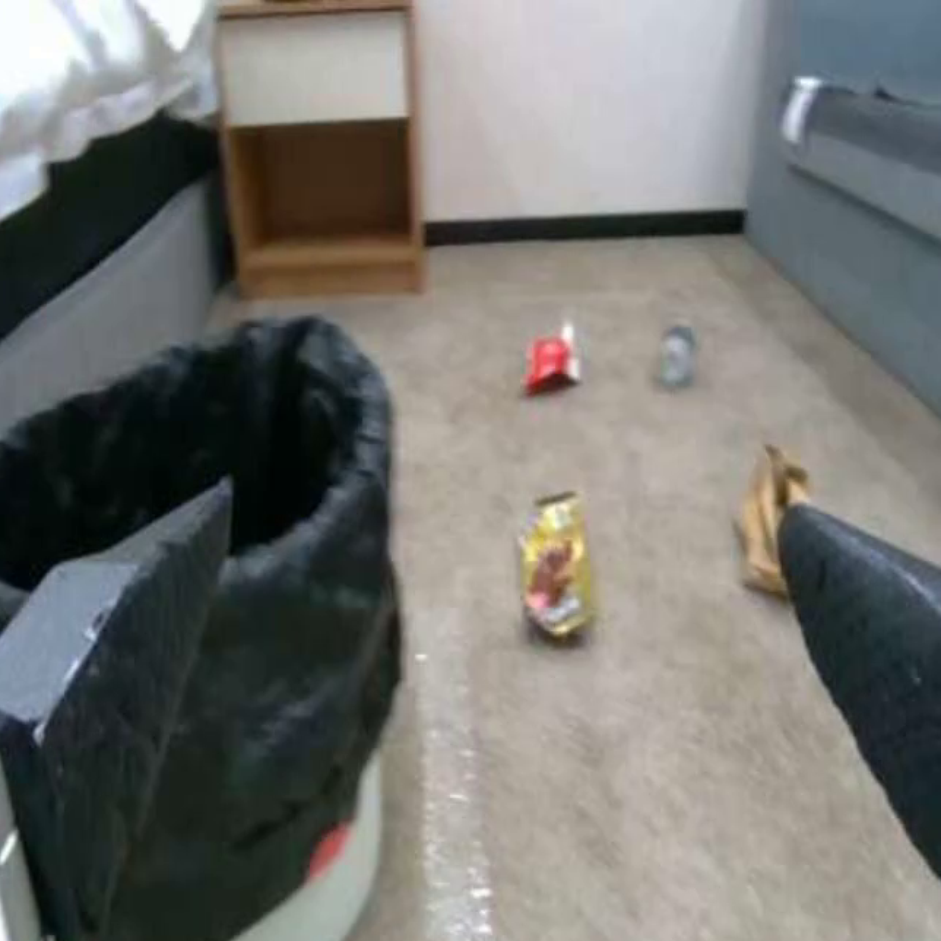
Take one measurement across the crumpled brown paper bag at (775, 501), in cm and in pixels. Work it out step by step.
Real size ≈ 15.2 cm
Endpoints: (756, 589), (786, 453)
Size in pixels = sqrt((786 - 756)^2 + (589 - 453)^2) = 139 px
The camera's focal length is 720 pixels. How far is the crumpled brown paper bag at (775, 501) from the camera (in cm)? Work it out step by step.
Distance from the camera = focal length * real size / size in pixels = 720 * 15.2 / 139 = 78.7 cm
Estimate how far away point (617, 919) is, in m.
0.503
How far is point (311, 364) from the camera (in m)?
0.486
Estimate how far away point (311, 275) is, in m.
1.548
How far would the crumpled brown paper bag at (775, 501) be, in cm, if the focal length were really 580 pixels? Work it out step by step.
Distance from the camera = focal length * real size / size in pixels = 580 * 15.2 / 139 = 63.4 cm
